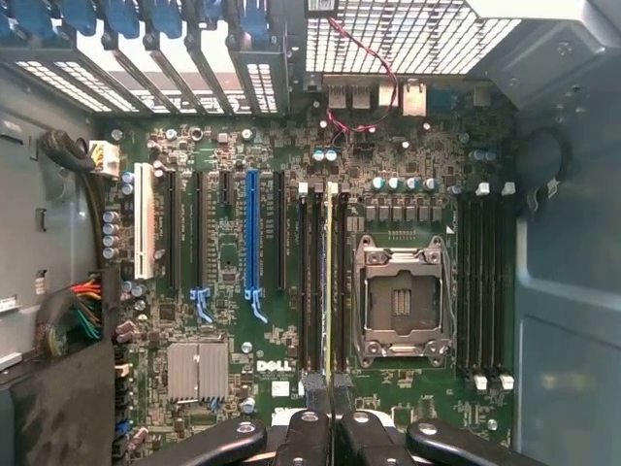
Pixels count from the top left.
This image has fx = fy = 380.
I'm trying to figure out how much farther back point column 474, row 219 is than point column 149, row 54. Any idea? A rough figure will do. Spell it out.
one hundred five millimetres
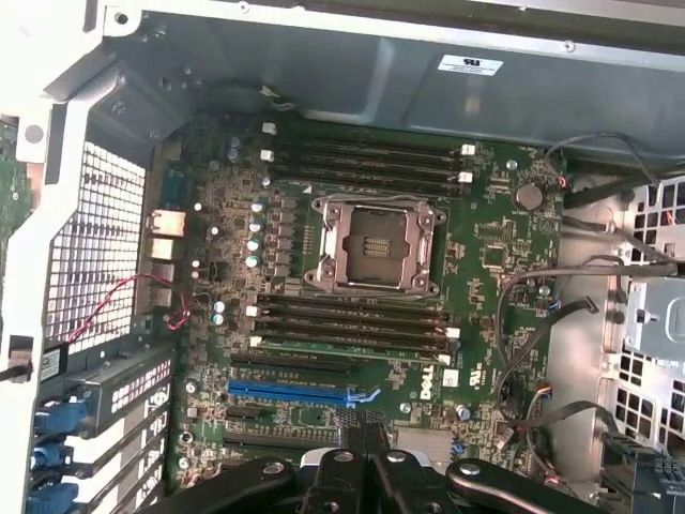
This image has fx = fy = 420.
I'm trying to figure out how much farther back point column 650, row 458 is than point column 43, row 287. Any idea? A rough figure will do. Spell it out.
eighty millimetres
